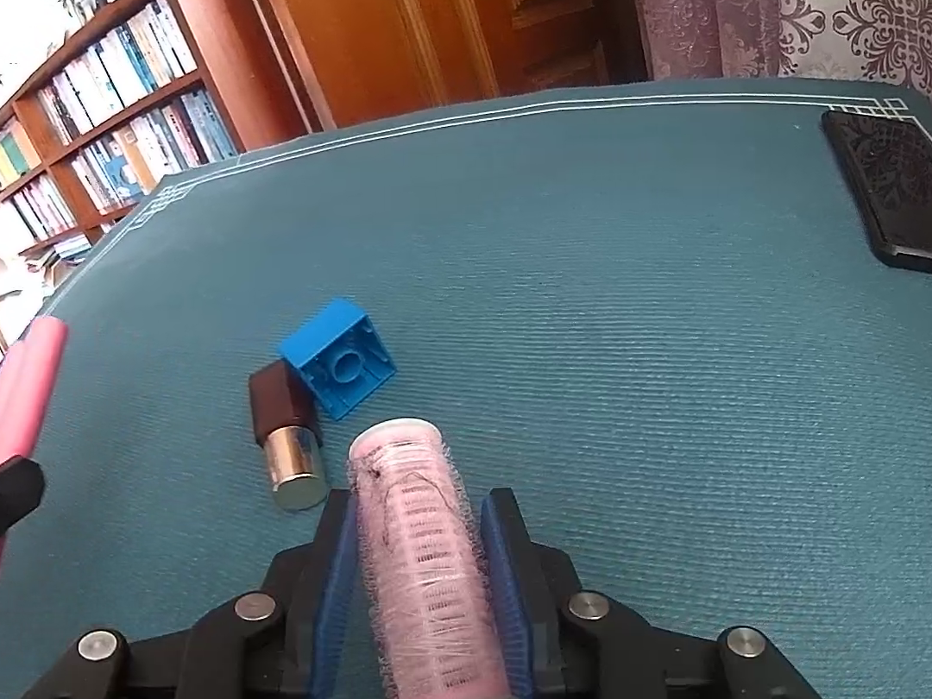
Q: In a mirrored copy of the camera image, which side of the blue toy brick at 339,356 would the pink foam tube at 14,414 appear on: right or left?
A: right
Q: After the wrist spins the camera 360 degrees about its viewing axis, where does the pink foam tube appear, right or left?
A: left
